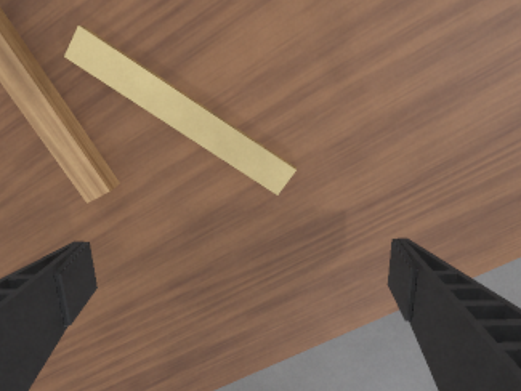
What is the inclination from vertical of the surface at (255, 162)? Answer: Around 90°.
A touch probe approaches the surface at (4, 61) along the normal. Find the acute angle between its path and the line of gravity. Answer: Around 0°.
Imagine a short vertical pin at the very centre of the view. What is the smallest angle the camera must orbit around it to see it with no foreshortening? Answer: Around 66°.
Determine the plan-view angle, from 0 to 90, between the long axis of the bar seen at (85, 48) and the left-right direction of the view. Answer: Around 33°.
